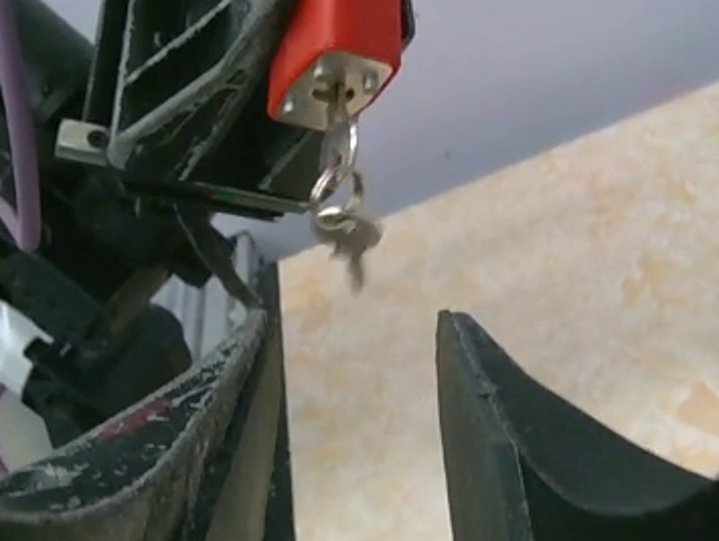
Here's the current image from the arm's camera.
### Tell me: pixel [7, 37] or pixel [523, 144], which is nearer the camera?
Pixel [7, 37].

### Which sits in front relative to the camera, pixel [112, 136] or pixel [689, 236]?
Pixel [112, 136].

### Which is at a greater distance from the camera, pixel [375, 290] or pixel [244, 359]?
Pixel [375, 290].

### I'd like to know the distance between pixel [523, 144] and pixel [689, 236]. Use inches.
Around 10.1 inches.

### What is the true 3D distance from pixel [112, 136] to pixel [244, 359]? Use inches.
Around 4.6 inches.

